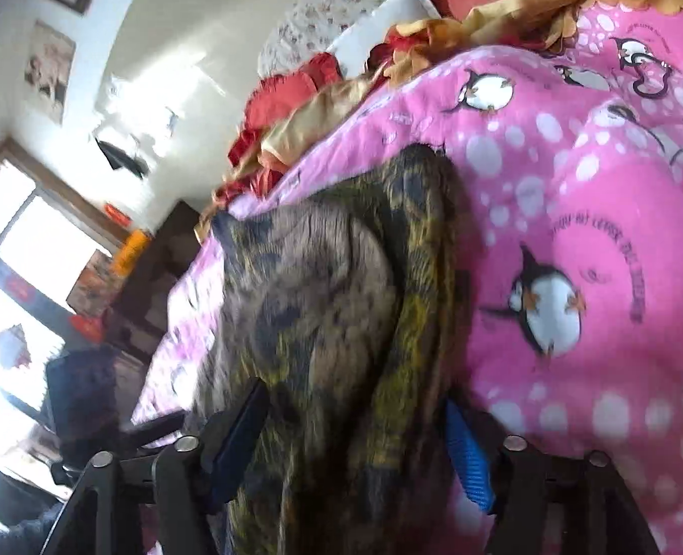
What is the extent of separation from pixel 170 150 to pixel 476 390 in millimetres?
1905

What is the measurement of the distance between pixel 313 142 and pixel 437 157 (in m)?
0.247

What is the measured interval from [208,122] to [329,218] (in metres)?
1.534

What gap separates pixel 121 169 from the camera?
1635 mm

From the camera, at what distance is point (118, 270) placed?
1530 millimetres

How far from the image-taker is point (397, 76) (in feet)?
0.868

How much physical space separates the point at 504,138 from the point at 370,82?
0.243 m

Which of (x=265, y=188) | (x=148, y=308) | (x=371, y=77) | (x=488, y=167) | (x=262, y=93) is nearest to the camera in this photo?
(x=488, y=167)

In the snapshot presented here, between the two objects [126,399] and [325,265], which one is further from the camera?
[126,399]

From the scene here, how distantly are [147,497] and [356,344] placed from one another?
8.6 cm

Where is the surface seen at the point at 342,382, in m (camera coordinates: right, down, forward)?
(0.000, 0.037, 0.104)

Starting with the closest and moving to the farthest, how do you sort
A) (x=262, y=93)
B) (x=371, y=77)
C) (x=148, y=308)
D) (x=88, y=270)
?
1. (x=371, y=77)
2. (x=262, y=93)
3. (x=148, y=308)
4. (x=88, y=270)

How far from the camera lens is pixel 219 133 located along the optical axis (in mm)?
1366

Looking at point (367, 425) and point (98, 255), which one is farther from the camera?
point (98, 255)

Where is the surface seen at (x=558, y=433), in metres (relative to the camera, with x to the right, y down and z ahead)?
(0.065, 0.045, 0.066)

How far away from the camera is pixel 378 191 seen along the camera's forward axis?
0.147 m

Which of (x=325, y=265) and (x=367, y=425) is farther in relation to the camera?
(x=325, y=265)

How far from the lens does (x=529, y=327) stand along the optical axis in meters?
0.096

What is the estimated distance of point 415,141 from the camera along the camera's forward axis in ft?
0.576

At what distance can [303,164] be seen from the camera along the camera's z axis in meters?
0.316

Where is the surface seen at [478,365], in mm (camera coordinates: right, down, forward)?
(52, 33, 107)

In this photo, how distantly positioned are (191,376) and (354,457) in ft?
1.175

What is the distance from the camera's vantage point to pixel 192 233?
1.836 meters
